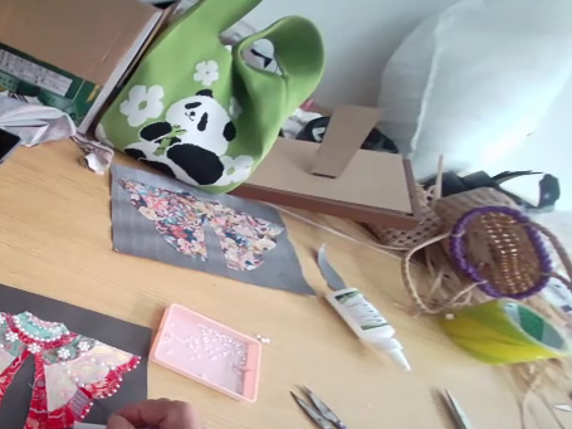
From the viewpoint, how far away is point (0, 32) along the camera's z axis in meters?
0.375

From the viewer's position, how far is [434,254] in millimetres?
825

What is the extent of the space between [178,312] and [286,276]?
0.649 ft

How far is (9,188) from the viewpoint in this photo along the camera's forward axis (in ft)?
1.155

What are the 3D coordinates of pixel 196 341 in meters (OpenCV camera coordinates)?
(-0.059, 0.146, 0.366)

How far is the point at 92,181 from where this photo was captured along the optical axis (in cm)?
45.1

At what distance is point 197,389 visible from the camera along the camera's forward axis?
0.326 metres

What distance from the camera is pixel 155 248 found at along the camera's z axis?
43.6 cm

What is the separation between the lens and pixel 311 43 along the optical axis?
635 mm

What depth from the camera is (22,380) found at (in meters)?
0.218

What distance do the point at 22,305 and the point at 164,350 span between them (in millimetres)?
136

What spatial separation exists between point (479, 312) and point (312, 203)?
0.274 metres

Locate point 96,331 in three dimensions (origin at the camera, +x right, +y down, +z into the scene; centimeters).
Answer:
(-12.6, 12.0, 29.5)

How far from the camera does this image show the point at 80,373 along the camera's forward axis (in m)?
0.256

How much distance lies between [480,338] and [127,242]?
494 mm

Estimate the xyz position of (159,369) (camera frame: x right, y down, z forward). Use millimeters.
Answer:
(-78, 163, 313)

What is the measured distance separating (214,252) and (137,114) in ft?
0.763
